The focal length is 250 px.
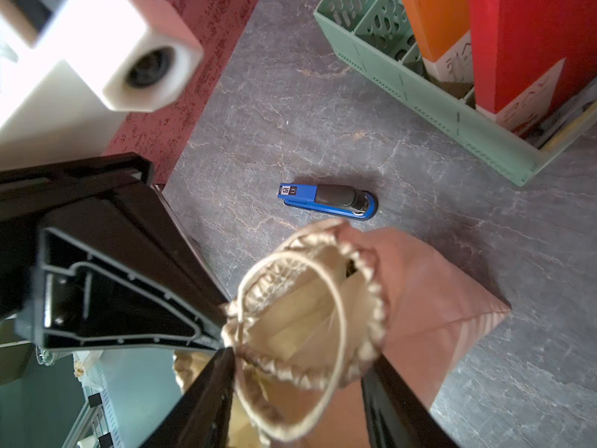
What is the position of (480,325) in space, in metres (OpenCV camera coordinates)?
(0.171, 0.089, 0.240)

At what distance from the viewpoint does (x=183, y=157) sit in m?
0.624

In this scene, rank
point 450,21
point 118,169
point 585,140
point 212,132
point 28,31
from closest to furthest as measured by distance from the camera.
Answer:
point 28,31
point 118,169
point 450,21
point 585,140
point 212,132

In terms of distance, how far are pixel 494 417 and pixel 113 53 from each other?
40.4cm

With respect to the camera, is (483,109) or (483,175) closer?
(483,109)

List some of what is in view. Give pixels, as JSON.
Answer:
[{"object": "pale cord", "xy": [340, 314]}]

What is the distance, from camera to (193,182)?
1.937ft

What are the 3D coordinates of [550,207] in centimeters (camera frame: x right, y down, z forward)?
(26.4, -1.6, 26.8)

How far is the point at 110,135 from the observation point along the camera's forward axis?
0.114 meters

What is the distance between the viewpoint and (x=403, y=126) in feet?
1.165

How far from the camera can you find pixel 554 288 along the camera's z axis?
0.261 m

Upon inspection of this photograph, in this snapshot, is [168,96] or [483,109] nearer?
[168,96]

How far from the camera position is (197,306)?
10.5 cm

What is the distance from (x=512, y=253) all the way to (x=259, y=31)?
583mm

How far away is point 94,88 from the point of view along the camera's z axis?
0.067 m

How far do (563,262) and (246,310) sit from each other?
0.328 metres

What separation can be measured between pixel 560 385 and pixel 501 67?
282 millimetres

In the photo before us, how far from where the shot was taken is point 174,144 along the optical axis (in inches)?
26.21
